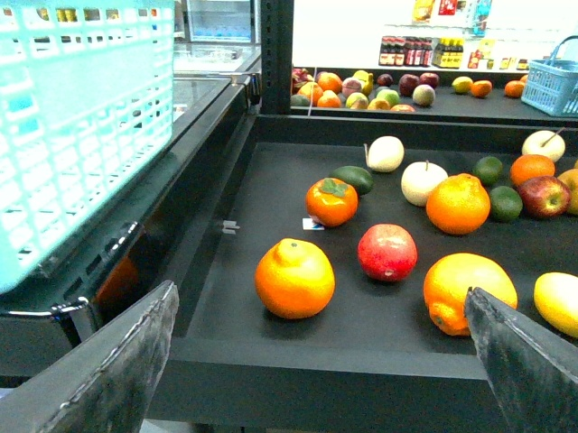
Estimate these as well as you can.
In this image, would the teal basket near (82, 117) be right or left of the orange near (295, 278)? left
I'm curious, is the orange near (295, 278) narrower than 5 cm? Answer yes or no. No
With respect to the orange near (295, 278), where is the teal basket near (82, 117) in depth from the camera: farther or closer? closer
Direction in the image for moving the orange near (295, 278) to the teal basket near (82, 117)? Answer up or down. up
